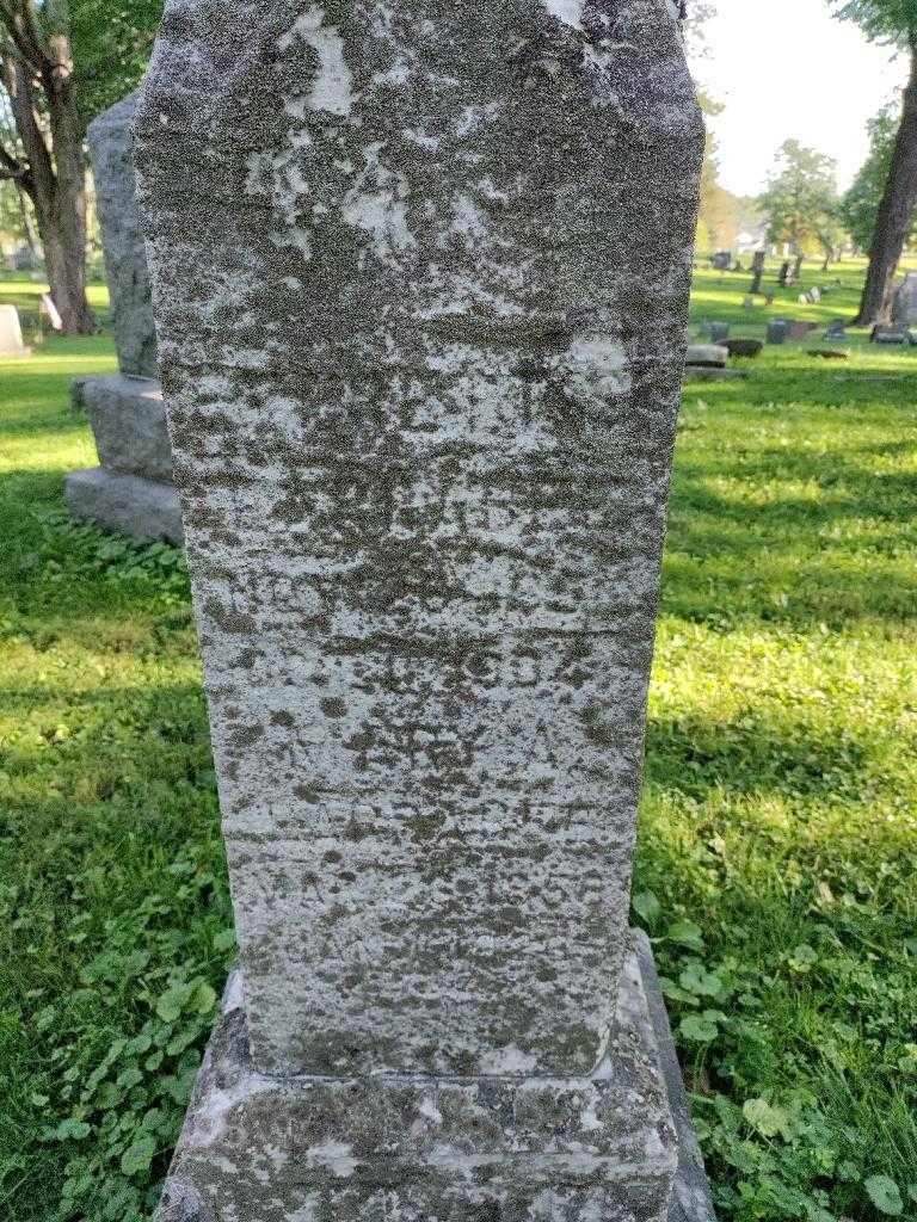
(1) Report the point-to-point distance between the stone base located at (124, 504) and the spot at pixel (93, 759).
Solution: 4.4 ft
(2) Report the point-to-point distance between the grave marker in background located at (135, 387) and the spot at pixel (485, 794).
Solution: 8.7 ft
(3) Report the point-to-point distance between the spot at pixel (6, 578) and the spot at pixel (601, 45).
Solution: 9.3 ft
(4) How far back from the lens is the grave marker in background located at (135, 387)?
Solution: 13.4 ft
